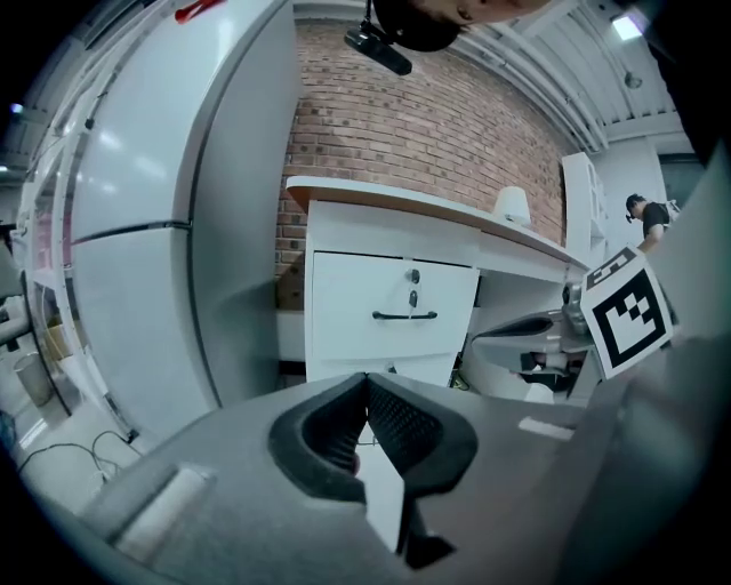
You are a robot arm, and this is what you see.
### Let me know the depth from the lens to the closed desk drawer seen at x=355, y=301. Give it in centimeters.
Its depth is about 26cm.

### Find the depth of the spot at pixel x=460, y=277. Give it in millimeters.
Its depth is about 291mm.

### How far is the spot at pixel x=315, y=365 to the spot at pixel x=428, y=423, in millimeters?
Best guess: 288mm.

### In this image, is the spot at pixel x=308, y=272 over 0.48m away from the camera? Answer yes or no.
No

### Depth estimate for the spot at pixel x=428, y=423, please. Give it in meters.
I'd estimate 0.06m.

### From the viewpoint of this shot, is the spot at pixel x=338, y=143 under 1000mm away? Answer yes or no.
Yes

